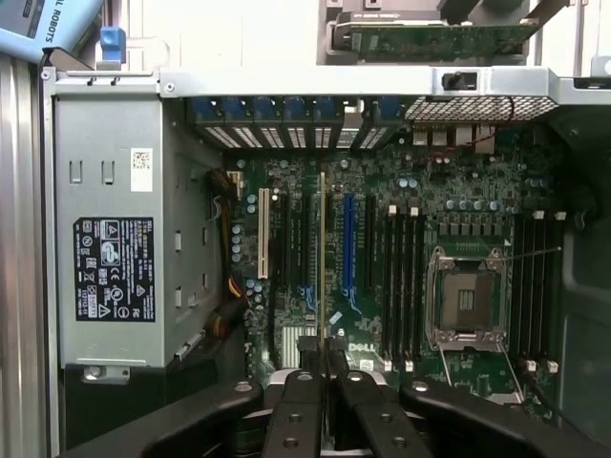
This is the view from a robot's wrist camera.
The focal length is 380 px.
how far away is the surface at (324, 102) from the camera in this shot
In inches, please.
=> approximately 9.6 in
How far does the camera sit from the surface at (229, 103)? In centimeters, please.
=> approximately 23.7 cm
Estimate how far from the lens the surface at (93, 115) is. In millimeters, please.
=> approximately 222 mm
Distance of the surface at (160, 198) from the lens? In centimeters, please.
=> approximately 22.6 cm
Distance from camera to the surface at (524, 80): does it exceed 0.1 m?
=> yep
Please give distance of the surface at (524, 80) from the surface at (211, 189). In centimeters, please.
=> approximately 23.9 cm
